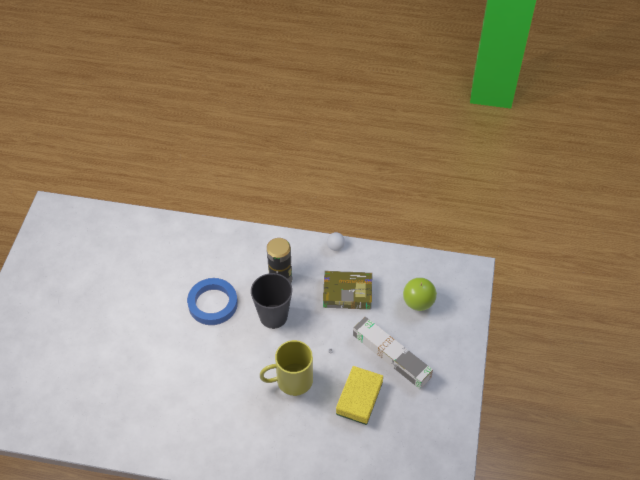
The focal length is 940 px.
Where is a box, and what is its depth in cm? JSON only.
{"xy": [347, 290], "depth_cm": 209.5}
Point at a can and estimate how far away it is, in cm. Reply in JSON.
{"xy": [279, 257], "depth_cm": 202.7}
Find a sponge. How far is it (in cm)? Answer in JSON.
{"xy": [359, 395], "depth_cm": 194.3}
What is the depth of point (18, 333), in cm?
206.8
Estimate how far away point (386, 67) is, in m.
3.58
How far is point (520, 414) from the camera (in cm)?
273.8
